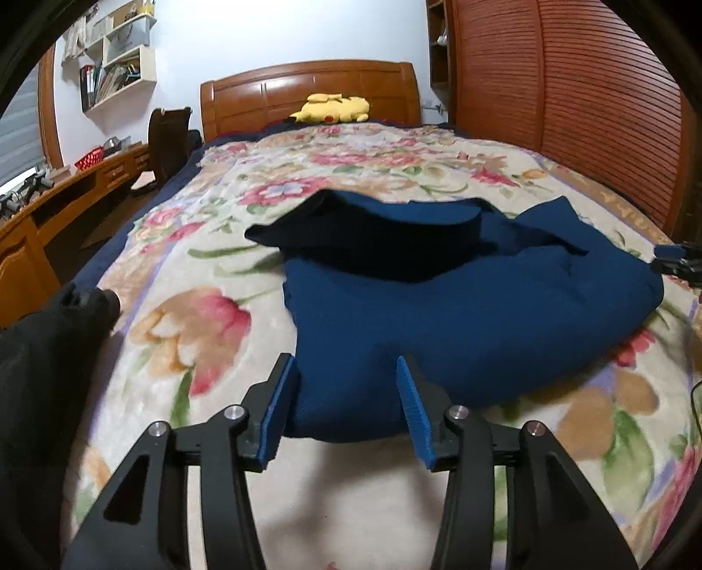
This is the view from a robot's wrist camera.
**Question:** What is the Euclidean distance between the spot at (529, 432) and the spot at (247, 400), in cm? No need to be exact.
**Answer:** 9 centimetres

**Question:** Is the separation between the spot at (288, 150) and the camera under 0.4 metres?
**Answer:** no

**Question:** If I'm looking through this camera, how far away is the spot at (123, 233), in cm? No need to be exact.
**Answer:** 49 centimetres

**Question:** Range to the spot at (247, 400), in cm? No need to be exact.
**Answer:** 8 centimetres

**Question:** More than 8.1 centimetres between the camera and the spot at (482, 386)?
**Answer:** yes

